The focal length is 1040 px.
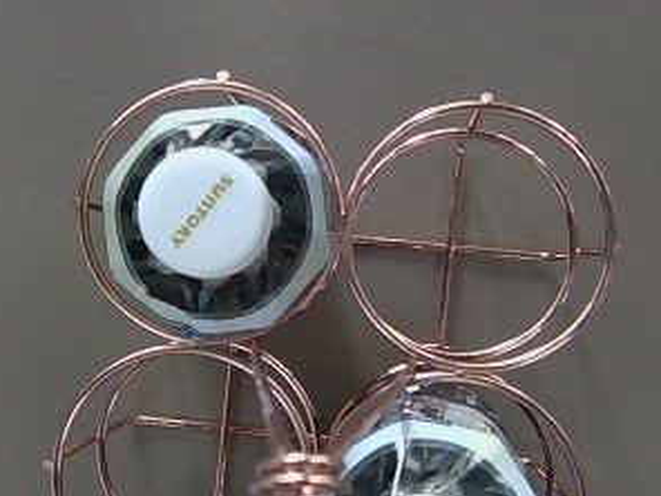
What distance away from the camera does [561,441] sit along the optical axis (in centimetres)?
44.3

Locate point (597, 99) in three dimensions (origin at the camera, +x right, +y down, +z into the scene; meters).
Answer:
(0.113, -0.063, 0.449)

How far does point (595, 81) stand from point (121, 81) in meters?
0.204

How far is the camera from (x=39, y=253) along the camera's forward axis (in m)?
0.453

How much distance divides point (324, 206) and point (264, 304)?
30mm

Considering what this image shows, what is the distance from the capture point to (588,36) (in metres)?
0.450

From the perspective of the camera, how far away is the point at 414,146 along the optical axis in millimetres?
445

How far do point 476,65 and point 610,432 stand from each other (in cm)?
16.5

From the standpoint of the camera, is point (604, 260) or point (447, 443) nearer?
point (447, 443)

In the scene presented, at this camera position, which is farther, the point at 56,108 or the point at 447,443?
the point at 56,108

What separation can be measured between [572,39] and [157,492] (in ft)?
0.867

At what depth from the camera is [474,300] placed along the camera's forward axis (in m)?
0.447

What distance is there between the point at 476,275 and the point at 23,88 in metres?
0.215

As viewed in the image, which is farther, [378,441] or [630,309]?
[630,309]

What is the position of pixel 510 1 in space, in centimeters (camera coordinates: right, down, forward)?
(7.6, -10.5, 45.1)

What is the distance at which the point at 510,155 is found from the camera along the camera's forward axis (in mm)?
449

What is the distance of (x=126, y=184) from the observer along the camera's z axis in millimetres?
262

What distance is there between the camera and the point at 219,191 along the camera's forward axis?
241mm

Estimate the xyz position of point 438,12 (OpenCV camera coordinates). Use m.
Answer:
(0.046, -0.101, 0.452)

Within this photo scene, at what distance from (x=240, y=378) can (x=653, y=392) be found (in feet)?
0.573

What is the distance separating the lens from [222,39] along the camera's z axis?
1.489 feet
